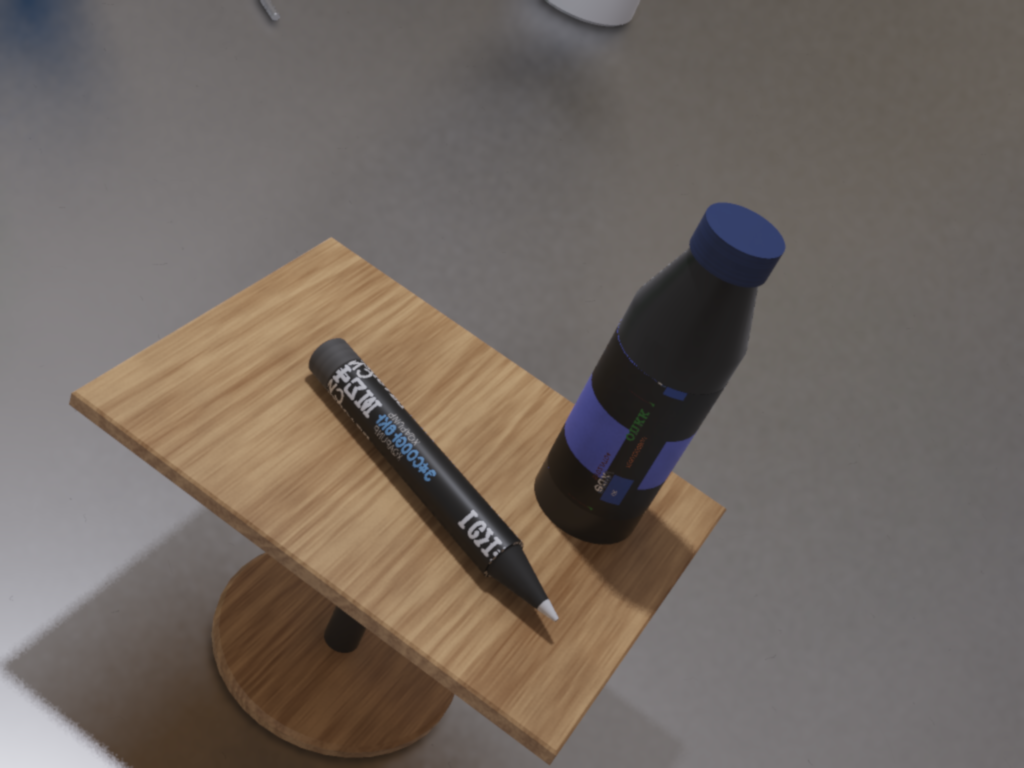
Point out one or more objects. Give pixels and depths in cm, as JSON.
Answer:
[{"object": "marker", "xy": [428, 471], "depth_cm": 49.7}]

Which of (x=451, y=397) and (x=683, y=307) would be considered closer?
(x=683, y=307)

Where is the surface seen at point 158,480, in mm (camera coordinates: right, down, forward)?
(-170, 46, 641)

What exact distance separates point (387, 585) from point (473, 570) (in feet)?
0.118

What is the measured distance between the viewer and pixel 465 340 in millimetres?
590

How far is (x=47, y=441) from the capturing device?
63.4 cm

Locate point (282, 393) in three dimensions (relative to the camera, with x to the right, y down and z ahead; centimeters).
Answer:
(-9.0, 0.4, 52.3)

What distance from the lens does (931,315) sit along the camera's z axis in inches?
41.12

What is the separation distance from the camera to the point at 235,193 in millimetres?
831

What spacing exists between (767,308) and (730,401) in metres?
0.128

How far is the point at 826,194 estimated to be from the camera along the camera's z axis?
3.719 ft

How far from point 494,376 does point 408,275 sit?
269 millimetres

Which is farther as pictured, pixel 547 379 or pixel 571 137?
pixel 571 137

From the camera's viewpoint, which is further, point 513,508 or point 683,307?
point 513,508

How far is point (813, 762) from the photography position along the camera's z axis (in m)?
0.661

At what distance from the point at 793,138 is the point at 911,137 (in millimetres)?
170

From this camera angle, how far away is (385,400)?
0.514m

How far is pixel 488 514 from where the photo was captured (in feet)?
1.604
